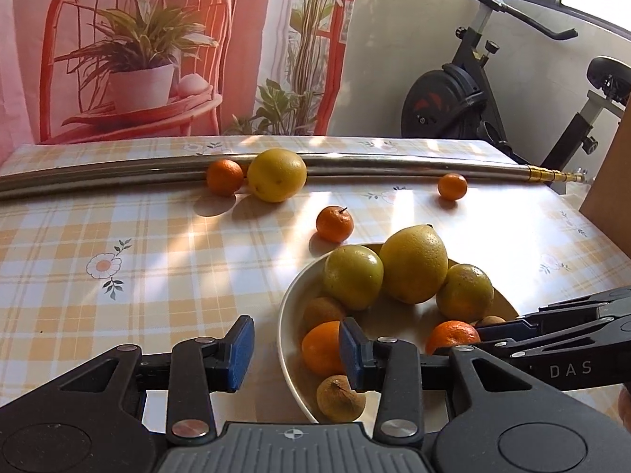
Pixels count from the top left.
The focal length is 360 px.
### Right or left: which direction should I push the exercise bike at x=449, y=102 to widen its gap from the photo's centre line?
Right

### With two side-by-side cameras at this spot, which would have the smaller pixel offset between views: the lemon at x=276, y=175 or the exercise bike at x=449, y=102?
The exercise bike

